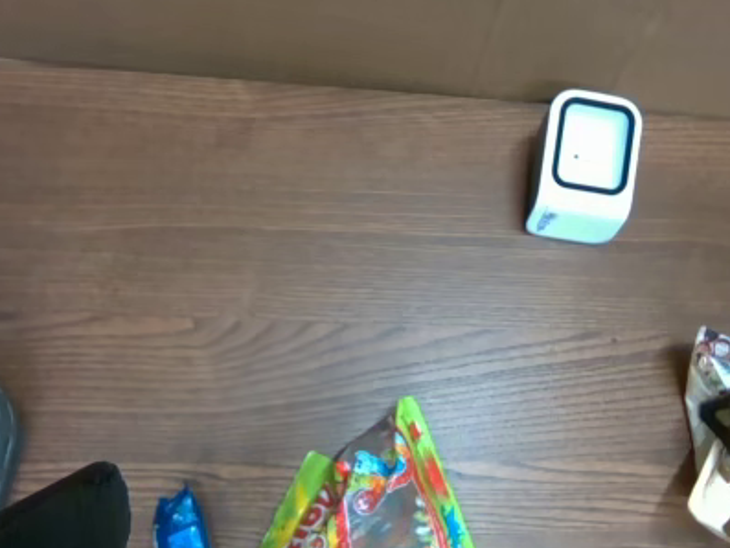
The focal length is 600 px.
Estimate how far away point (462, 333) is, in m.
0.56
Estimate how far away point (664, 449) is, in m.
0.55
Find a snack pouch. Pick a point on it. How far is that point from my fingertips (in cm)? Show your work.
Where the fingertips would meet: pixel (430, 498), depth: about 9.5 cm
Snack pouch: pixel (368, 523), depth: about 44.4 cm
Ahead = object depth - fingertip depth = 44.4 - 9.5 = 34.9 cm
Right of the fingertips: about -5.0 cm
Down from the fingertips: about 14.3 cm
Distance = sqrt(ahead^2 + right^2 + down^2) = sqrt(34.9^2 + (-5.0)^2 + 14.3^2) = 38.0 cm
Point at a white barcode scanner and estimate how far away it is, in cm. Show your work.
Position in the image: (593, 127)
Edge pixels: (574, 239), (596, 92)
Span in the image = sqrt((596 - 574)^2 + (239 - 92)^2) = 149 px
Actual span: about 13.8 cm
Distance = focal length * actual span / span in the image = 600 * 13.8 / 149 = 55.6 cm
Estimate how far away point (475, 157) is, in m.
0.62
